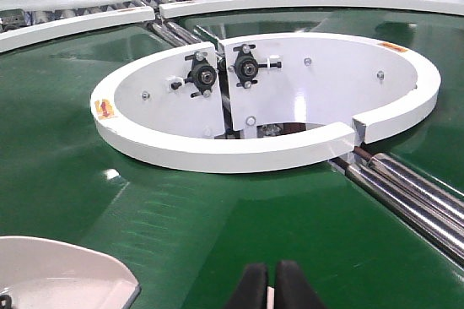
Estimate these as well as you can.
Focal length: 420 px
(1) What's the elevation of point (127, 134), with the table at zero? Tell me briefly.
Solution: It's 3.9 centimetres up.
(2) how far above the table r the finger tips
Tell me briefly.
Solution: The drop is 21.2 centimetres.
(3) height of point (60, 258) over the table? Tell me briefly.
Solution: It's 2.7 centimetres up.
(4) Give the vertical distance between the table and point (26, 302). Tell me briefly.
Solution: It's 0.0 centimetres up.
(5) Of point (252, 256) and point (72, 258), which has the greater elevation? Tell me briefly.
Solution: It's point (72, 258).
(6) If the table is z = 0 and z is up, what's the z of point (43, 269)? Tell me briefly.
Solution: It's 1.5 centimetres up.
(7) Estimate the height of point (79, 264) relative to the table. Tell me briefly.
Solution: Its height is 2.0 centimetres.
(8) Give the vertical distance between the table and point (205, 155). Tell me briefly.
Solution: Its height is 3.4 centimetres.
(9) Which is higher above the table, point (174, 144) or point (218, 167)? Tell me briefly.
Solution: It's point (174, 144).
